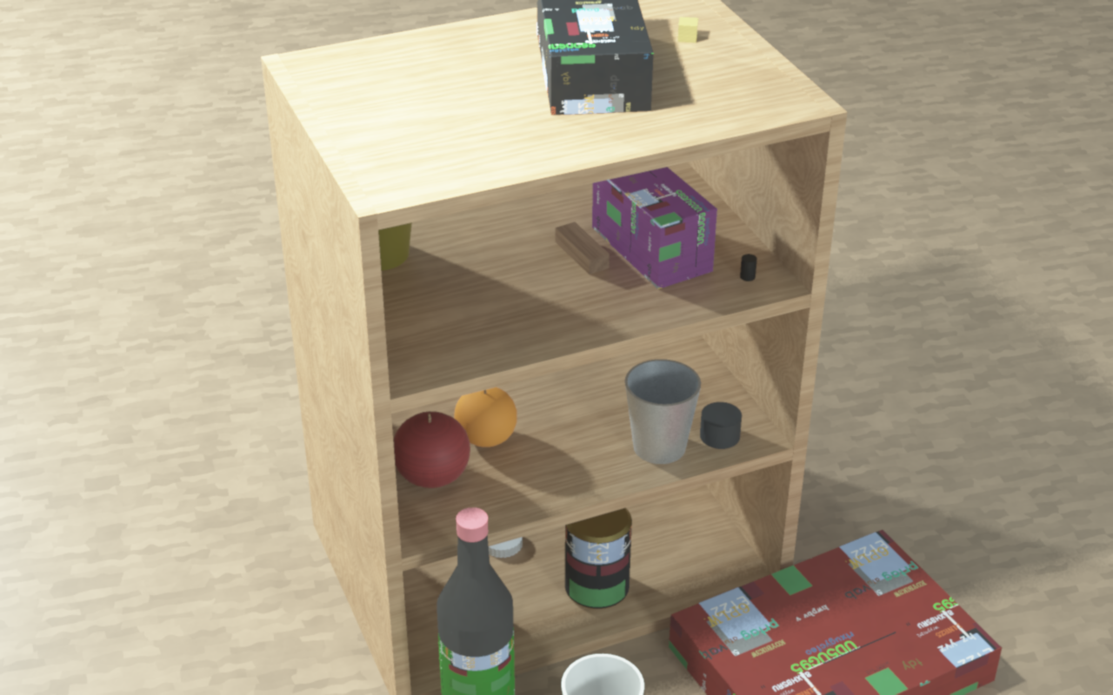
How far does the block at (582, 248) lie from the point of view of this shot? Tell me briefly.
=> It's 1.74 m away.
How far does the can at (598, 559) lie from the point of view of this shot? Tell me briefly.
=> 1.86 m, roughly.
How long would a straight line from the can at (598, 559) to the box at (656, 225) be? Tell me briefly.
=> Just about 0.41 m.
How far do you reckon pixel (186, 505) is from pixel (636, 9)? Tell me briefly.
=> Looks like 0.87 m.
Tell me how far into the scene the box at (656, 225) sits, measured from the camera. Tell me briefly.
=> Around 1.67 m.
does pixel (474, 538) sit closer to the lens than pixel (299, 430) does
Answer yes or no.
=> Yes.
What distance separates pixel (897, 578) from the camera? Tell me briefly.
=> Estimated at 1.90 m.
